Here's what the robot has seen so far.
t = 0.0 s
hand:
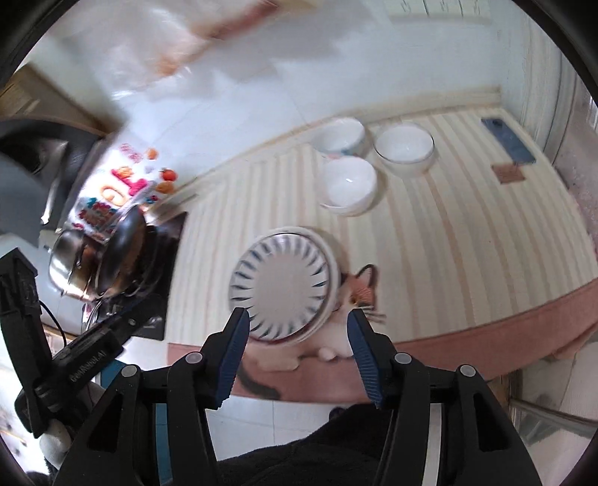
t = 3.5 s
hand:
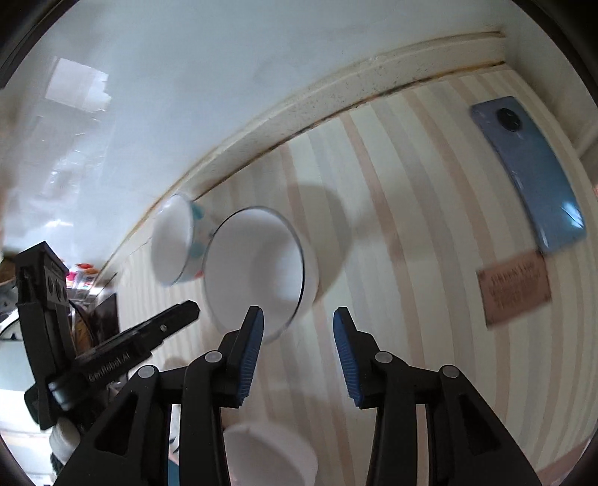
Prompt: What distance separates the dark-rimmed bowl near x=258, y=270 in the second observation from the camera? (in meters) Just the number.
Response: 0.215

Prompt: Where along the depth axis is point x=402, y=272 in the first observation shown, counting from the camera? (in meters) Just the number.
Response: 0.327

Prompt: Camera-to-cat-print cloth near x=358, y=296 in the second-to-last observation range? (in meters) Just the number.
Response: 0.343

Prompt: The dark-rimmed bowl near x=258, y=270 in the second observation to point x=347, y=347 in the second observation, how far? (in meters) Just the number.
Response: 0.142

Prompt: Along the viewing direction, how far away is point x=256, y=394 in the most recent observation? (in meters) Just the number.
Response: 0.226

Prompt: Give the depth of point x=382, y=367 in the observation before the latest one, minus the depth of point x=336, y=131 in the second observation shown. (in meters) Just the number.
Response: -0.139

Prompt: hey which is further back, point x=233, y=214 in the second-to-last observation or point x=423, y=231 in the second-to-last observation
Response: point x=233, y=214 in the second-to-last observation

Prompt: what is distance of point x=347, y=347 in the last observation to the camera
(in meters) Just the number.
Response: 0.087

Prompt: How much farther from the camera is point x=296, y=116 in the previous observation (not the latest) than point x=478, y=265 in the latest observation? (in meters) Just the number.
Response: 0.344

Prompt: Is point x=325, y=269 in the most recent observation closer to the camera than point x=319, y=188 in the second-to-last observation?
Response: yep

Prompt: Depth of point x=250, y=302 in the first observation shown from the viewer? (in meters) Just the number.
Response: 0.391

